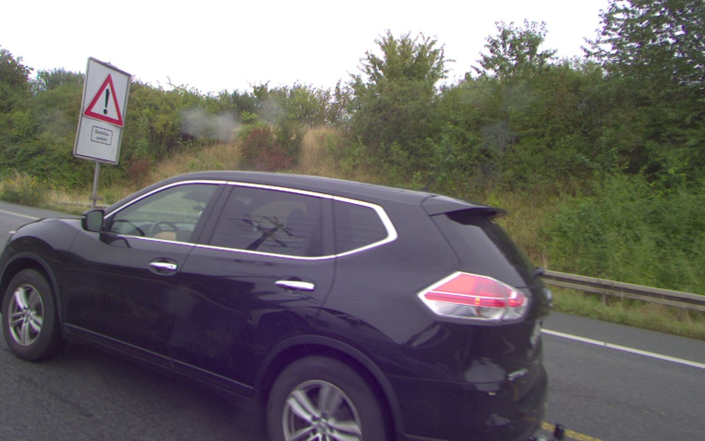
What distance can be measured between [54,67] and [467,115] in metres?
32.9

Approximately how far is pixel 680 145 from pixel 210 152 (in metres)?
20.9

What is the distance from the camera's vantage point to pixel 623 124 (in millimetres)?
17757

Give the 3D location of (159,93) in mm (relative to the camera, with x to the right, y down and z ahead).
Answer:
(-12018, -7616, 29652)

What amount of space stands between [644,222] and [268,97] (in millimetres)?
24150

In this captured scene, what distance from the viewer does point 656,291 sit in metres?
10.8

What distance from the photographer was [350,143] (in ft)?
80.0

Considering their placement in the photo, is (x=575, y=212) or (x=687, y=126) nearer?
(x=575, y=212)

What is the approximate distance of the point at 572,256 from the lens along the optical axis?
14.9 metres

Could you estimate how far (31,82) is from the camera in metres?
35.2

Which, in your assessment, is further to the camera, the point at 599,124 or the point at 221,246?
the point at 599,124

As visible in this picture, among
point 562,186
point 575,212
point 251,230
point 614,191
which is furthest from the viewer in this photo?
point 562,186

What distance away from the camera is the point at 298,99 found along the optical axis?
97.8ft

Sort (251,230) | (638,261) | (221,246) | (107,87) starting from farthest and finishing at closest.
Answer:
(638,261), (107,87), (221,246), (251,230)

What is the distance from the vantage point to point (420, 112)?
77.7 ft

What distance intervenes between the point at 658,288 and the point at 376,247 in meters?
12.3

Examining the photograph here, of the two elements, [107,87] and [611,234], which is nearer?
[107,87]

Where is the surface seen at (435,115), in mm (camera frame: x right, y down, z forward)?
(3485, -4326, 21488)

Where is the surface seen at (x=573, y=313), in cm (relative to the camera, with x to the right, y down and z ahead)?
(112, 45, 266)

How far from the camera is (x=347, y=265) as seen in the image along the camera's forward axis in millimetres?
2727

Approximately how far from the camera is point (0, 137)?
3024 centimetres

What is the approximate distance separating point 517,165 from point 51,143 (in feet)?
79.3

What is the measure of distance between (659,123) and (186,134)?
2254cm
